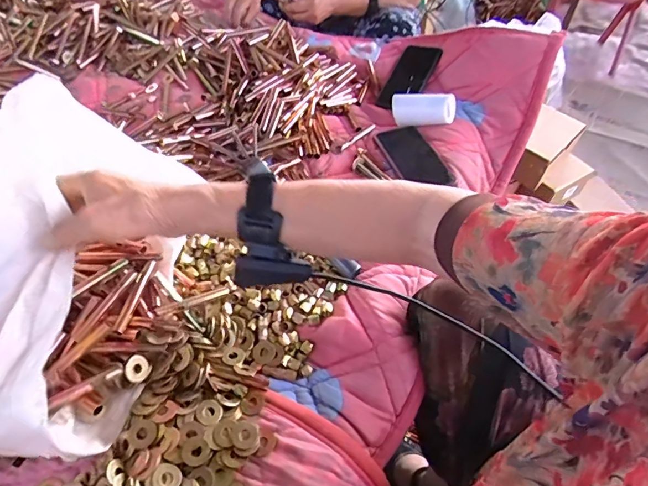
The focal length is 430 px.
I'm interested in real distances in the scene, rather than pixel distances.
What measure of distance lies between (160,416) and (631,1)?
1.98m

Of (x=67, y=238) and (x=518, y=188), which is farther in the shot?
(x=518, y=188)

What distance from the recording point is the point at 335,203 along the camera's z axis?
349 mm

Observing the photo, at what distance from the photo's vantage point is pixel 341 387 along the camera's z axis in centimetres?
46.7

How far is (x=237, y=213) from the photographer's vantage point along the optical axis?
0.36m

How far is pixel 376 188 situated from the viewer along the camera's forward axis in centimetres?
34.7

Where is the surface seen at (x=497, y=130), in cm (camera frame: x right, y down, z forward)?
(28.6, -18.6, 71.3)

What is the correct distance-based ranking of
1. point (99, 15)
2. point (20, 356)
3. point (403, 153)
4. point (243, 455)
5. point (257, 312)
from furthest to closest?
point (99, 15) > point (403, 153) > point (257, 312) > point (243, 455) > point (20, 356)

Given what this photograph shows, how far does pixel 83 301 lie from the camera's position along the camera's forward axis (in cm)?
46.1

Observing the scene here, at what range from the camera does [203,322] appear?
0.48 metres

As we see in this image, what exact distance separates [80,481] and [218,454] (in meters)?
0.12

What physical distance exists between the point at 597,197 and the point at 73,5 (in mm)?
1334

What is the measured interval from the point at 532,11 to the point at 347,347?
185.8 centimetres

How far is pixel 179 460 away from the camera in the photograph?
1.315 ft

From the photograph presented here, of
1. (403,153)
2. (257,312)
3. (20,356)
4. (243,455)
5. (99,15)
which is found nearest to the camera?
(20,356)

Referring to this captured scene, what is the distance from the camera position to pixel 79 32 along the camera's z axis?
2.777 feet

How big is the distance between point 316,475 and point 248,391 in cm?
10.6

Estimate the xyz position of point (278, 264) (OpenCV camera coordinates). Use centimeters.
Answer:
(-4.1, 2.0, 39.5)

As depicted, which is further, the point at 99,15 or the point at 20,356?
the point at 99,15

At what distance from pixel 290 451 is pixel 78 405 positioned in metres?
0.20

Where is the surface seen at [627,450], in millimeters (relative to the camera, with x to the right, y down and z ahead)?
(159, 109, 226)

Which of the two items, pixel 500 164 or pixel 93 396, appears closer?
pixel 93 396

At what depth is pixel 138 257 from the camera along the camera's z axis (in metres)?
0.47
